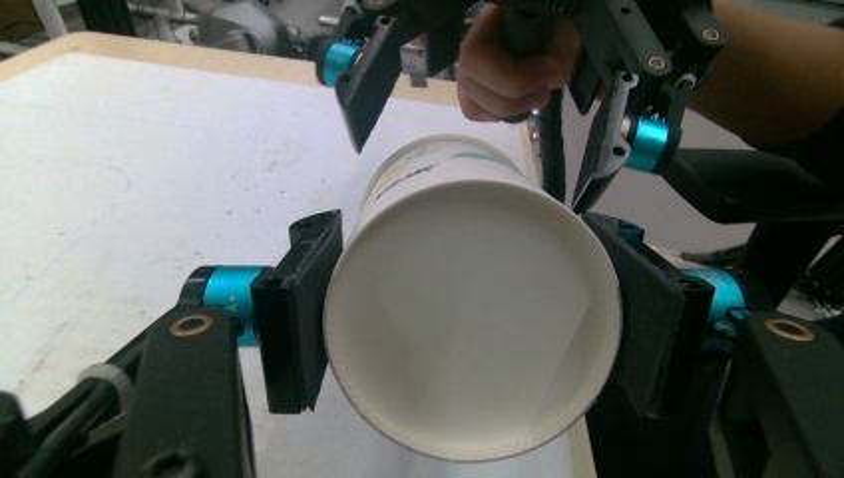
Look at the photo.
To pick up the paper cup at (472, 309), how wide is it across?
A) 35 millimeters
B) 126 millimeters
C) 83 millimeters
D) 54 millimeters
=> D
